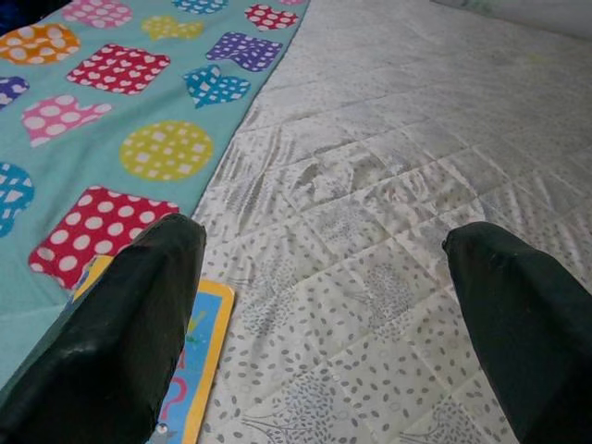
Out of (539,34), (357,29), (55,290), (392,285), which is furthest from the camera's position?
(539,34)

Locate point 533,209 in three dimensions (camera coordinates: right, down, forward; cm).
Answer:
(39.4, -1.7, 62.6)

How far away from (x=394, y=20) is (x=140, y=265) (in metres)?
1.14

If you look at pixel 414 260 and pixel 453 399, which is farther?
pixel 414 260

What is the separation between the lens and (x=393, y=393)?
0.41 m

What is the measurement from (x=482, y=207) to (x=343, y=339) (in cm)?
34.1

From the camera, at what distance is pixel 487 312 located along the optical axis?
3.26 inches

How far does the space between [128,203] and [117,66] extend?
0.33 metres

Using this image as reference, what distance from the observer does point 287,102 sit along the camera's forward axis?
0.71 m

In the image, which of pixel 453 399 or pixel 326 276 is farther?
pixel 326 276

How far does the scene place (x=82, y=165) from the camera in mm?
524

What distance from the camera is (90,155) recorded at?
0.54 m

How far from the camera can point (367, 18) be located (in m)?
1.00

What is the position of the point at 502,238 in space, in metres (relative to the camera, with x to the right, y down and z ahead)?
(0.046, 0.004, 0.084)

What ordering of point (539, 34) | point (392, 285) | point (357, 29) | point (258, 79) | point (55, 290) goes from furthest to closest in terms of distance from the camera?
point (539, 34) > point (357, 29) > point (258, 79) > point (392, 285) > point (55, 290)

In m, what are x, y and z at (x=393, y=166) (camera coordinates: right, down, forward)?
(0.165, -0.092, 0.640)

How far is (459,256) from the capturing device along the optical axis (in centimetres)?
9.7

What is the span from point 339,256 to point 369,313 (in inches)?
3.38

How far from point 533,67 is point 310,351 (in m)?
0.99

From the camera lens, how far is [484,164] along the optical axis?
683mm

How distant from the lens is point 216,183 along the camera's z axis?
55.3 cm

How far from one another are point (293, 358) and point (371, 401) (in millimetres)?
93

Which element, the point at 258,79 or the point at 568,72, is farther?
the point at 568,72
